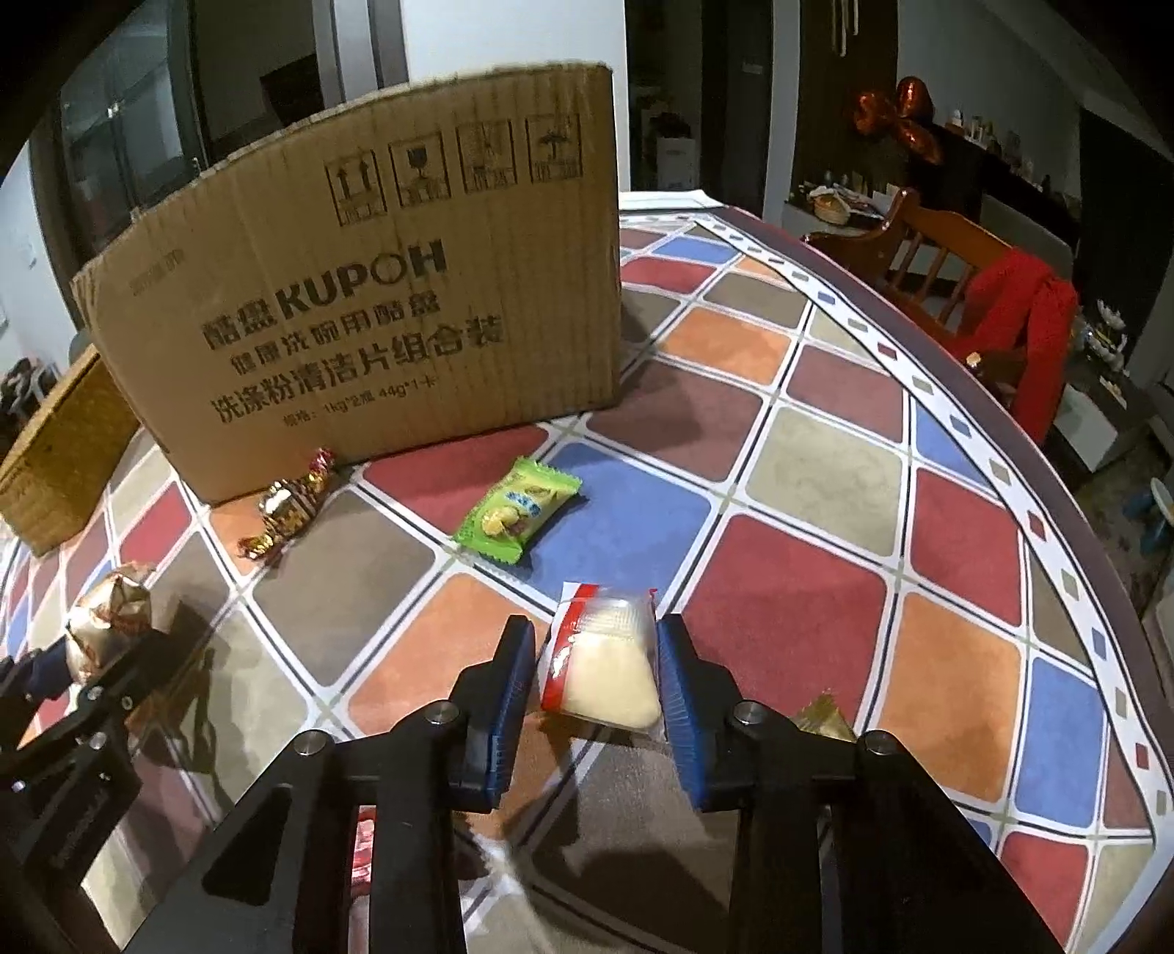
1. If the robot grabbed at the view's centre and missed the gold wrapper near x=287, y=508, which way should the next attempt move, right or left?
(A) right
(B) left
B
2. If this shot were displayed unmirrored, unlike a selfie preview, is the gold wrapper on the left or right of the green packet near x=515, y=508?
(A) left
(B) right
A
